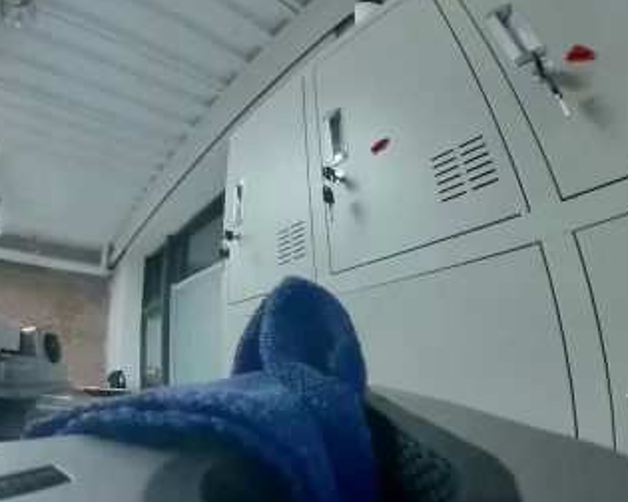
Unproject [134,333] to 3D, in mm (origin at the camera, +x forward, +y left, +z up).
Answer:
(3653, 2363, -1098)

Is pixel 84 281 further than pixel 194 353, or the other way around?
pixel 84 281

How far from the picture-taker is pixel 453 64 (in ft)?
1.061

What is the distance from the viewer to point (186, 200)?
2783 mm

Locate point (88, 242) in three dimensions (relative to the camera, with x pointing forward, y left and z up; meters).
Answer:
(4.112, 3.467, 0.101)

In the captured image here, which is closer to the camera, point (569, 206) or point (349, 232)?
point (569, 206)

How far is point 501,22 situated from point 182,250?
3621 millimetres

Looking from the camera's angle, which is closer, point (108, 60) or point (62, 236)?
point (108, 60)

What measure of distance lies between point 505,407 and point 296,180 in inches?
17.53

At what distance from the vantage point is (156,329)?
3.414 m

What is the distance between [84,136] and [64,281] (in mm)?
2839

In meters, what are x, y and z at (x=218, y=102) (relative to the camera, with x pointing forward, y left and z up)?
(1.974, 0.697, 1.049)

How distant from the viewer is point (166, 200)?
275.4cm

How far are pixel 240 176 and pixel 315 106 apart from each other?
255 mm

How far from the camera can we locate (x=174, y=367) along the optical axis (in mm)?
3000

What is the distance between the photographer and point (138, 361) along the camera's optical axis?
3.572 metres

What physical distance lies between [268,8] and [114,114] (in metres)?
1.416

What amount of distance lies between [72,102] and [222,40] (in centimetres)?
122.9

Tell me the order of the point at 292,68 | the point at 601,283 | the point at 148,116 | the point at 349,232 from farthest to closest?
the point at 148,116, the point at 292,68, the point at 349,232, the point at 601,283

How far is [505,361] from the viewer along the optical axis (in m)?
0.239

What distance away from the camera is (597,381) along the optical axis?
178 millimetres

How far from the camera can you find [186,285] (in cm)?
308.8

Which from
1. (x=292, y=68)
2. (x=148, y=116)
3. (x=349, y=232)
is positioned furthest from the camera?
(x=148, y=116)
